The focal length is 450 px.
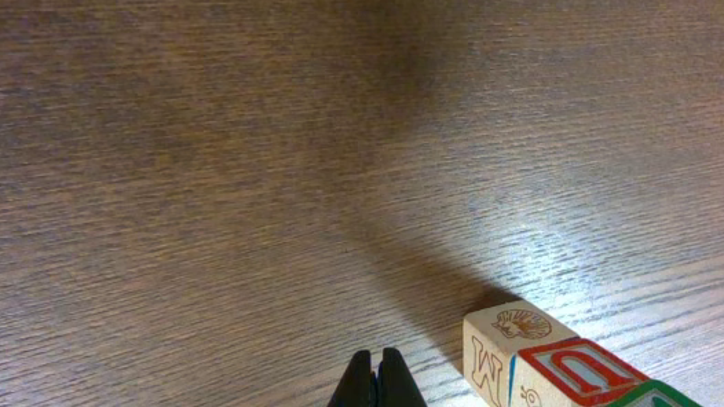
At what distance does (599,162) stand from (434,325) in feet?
0.300

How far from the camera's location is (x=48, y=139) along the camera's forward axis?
118 mm

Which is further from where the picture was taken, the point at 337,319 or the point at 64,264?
the point at 337,319

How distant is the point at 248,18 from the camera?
0.126 meters

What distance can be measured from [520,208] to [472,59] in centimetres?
5.8

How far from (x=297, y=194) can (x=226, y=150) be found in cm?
2.5

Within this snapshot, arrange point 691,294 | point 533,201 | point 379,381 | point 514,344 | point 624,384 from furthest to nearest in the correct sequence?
point 691,294, point 533,201, point 514,344, point 624,384, point 379,381

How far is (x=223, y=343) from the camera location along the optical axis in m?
0.143

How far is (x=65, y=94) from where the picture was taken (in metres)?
0.117

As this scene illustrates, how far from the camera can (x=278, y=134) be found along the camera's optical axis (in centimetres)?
13.4

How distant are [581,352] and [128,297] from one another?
14.0cm

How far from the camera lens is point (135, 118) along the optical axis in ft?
0.402

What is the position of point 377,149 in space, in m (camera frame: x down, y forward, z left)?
(-0.017, 0.145, -0.005)

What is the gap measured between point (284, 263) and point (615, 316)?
0.499 ft

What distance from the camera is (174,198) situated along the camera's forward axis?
0.130 metres

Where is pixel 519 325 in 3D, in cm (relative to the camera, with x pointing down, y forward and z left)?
(4.4, 15.7, -5.7)

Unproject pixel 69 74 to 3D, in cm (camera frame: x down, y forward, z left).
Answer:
(-3.3, 11.6, 7.4)

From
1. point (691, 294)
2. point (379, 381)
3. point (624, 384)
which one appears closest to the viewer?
point (379, 381)

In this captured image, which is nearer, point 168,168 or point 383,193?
point 168,168

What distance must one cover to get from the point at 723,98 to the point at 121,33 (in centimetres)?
22.8

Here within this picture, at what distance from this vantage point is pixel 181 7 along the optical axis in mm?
120

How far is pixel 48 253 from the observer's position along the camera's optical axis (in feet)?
0.404

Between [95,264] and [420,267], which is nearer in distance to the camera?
[95,264]
